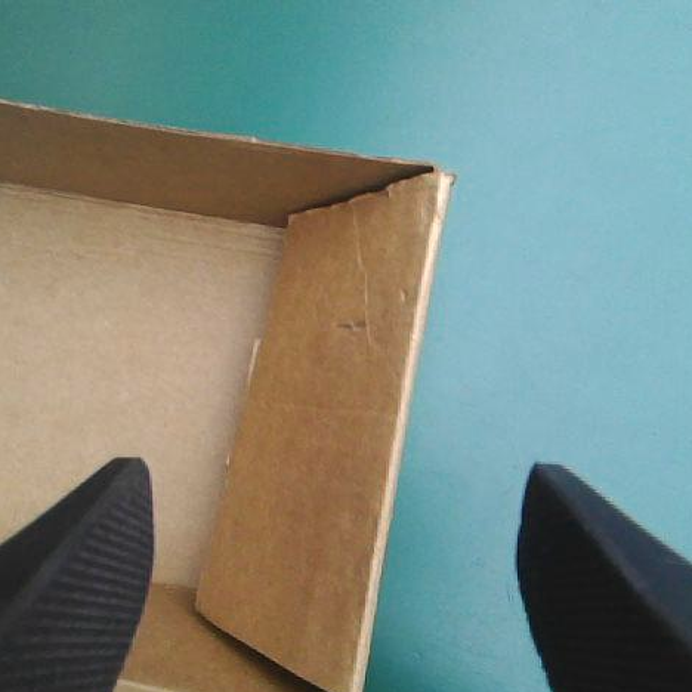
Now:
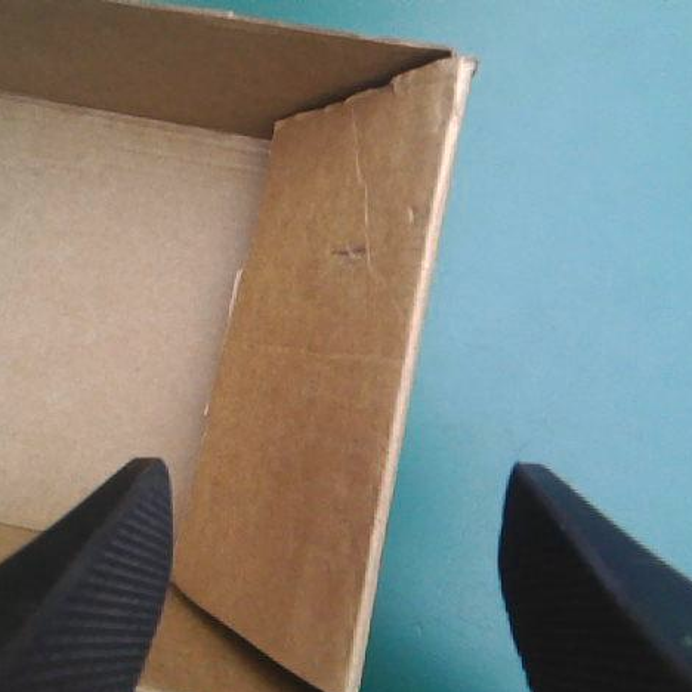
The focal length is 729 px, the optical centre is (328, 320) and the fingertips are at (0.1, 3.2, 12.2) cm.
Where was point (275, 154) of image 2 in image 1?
[289, 242]
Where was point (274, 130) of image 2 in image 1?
[288, 222]
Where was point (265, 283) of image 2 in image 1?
[280, 350]
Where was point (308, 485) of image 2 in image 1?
[318, 521]
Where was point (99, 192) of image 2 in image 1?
[134, 273]
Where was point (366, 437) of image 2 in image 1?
[367, 480]
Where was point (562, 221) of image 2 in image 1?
[537, 296]
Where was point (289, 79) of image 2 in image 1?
[300, 184]
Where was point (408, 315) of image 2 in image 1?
[401, 378]
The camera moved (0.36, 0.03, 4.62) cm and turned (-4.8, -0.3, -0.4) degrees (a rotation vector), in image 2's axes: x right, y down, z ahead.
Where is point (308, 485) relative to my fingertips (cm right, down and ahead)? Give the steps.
In image 1: (318, 521)
Lens distortion: small
With the camera's turn undone = (318, 521) rotated by (4.8, 0.3, 0.4) degrees = (321, 457)
Parallax in y = 457 - 485 = -28 px
Pixels from centre = 457 - 320 = 137 px
Depth = (focal length * move down - pixels from centre * move ahead) / parallax = (729 * 0.03 - 137 * 4.62) / (-28) = (21.87 - 632.94) / (-28) = -611.07 / (-28) = 21.8 cm
Right of the camera = (x - centre x) * depth / focal length = (308 - 328) * 21.8 / 729 = -0.6 cm
Down from the camera = (y - centre y) * depth / focal length = (485 - 320) * 21.8 / 729 = 4.9 cm
Offset = (right, down, depth) - fingertips = (-0.6, 4.9, 21.8) - (0.1, 3.2, 12.2) = (-0.7, 1.7, 9.6) cm
Would the fingertips close on that exact spot? no
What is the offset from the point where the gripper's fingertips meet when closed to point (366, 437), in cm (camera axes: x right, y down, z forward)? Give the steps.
In image 1: (367, 480)
Lens distortion: small
With the camera's turn undone = (367, 480) rotated by (4.8, 0.3, 0.4) degrees = (369, 417)
Parallax in y = 417 - 437 = -20 px
Pixels from centre = 417 - 320 = 97 px
Depth = (focal length * move down - pixels from centre * move ahead) / parallax = (729 * 0.03 - 97 * 4.62) / (-20) = (21.87 - 448.14) / (-20) = -426.27 / (-20) = 21.3 cm
Right of the camera = (x - centre x) * depth / focal length = (366 - 328) * 21.3 / 729 = 1.1 cm
Down from the camera = (y - centre y) * depth / focal length = (437 - 320) * 21.3 / 729 = 3.4 cm
Offset = (right, down, depth) - fingertips = (1.1, 3.4, 21.3) - (0.1, 3.2, 12.2) = (1.0, 0.2, 9.1) cm
Would the fingertips close on that exact spot? no
